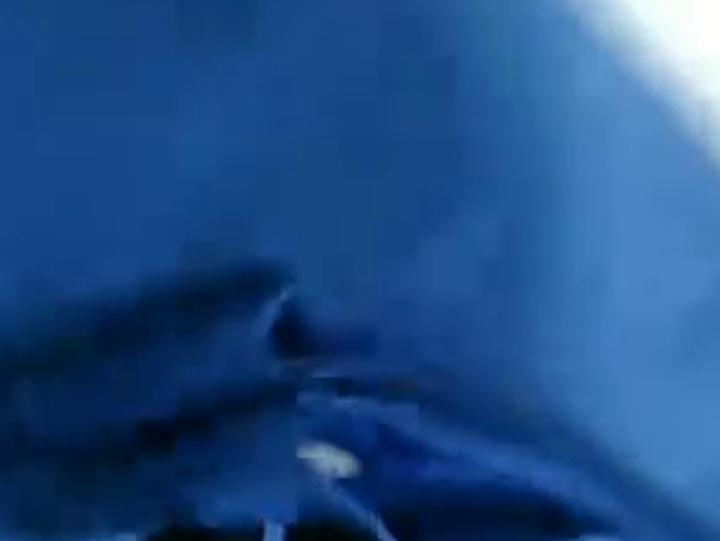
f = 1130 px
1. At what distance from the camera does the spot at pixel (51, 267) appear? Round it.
Approximately 0.12 meters
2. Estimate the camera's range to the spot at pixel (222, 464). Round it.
Approximately 0.13 meters
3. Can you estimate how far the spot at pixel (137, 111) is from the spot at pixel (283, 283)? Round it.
Approximately 0.02 meters
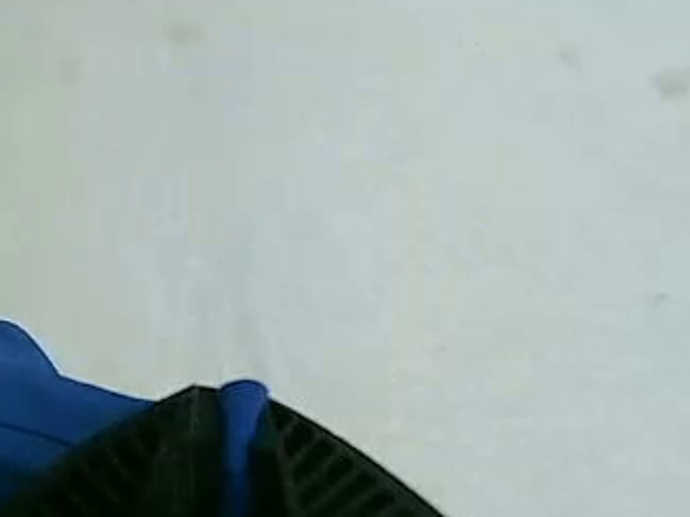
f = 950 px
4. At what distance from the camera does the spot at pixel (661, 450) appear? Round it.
Approximately 0.26 meters
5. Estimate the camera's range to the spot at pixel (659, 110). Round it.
Approximately 0.32 meters
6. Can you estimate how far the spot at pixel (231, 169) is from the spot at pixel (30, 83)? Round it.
Approximately 0.06 meters
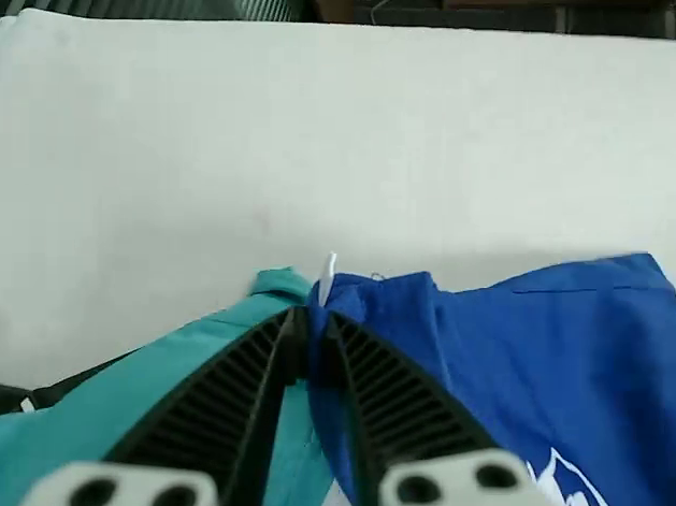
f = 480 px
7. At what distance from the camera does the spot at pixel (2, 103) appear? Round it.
Approximately 0.40 meters
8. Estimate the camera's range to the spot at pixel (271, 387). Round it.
Approximately 0.11 meters
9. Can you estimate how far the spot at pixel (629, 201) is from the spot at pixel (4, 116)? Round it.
Approximately 0.47 meters
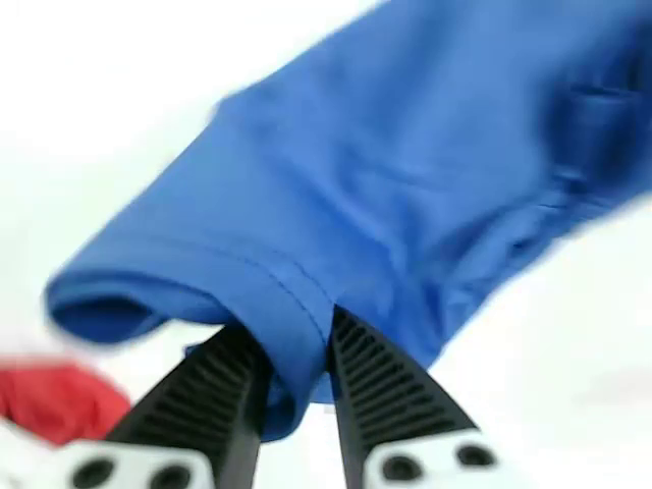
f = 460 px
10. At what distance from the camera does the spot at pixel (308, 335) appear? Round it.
Approximately 0.12 meters
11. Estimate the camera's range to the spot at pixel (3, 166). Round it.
Approximately 0.20 meters
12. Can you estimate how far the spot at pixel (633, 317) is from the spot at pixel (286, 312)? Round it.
Approximately 0.19 meters
